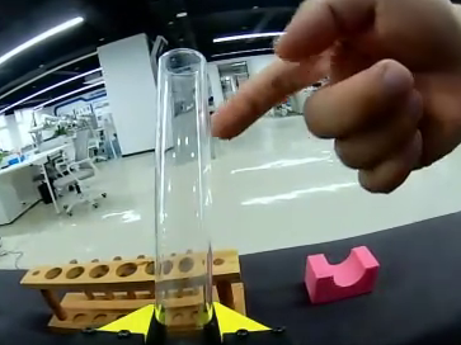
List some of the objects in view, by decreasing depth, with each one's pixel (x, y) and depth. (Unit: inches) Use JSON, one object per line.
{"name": "office chair", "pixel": [78, 173], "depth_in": 121.9}
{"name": "wooden test tube rack", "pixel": [95, 293], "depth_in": 12.7}
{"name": "pink block", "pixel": [357, 274], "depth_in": 9.7}

